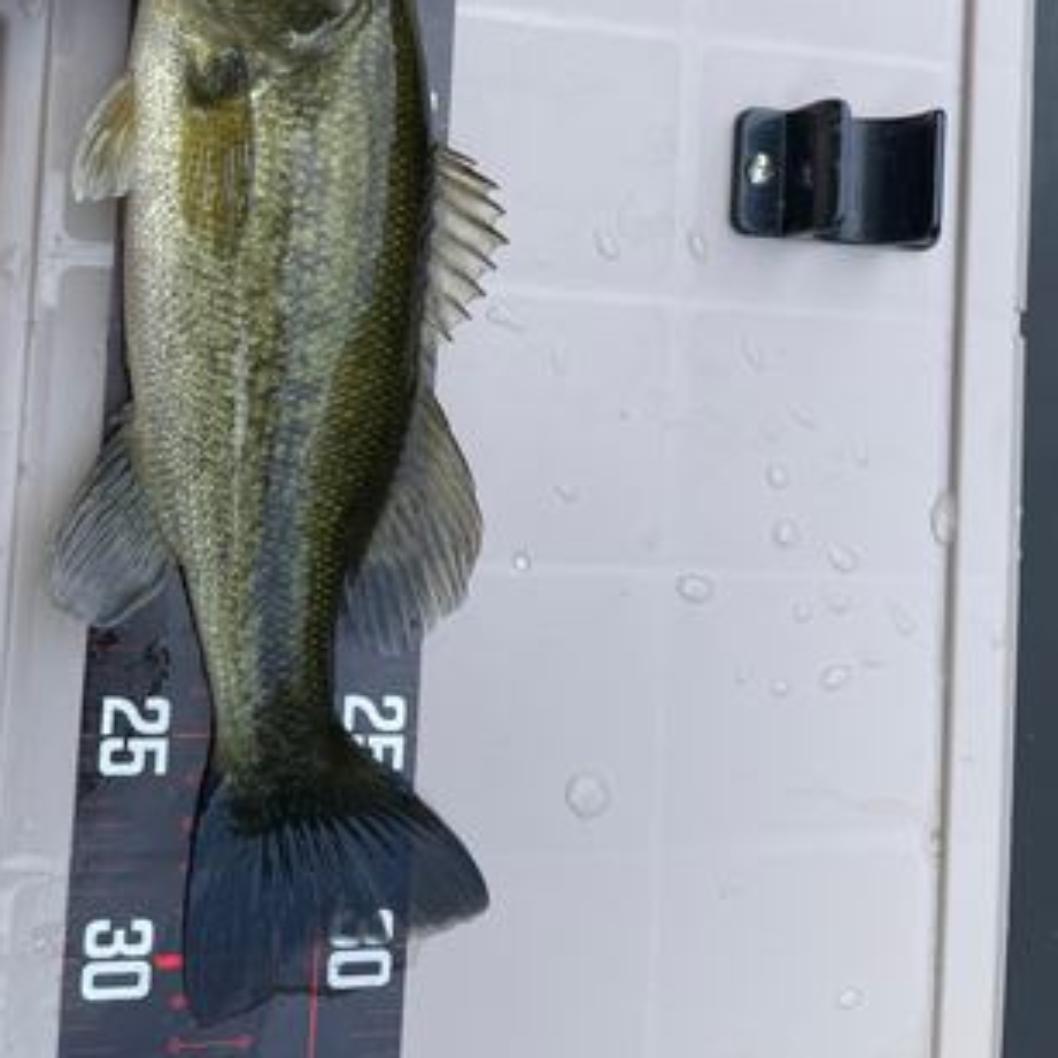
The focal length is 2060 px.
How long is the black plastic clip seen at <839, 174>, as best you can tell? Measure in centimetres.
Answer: Around 5.1 cm, longest side.
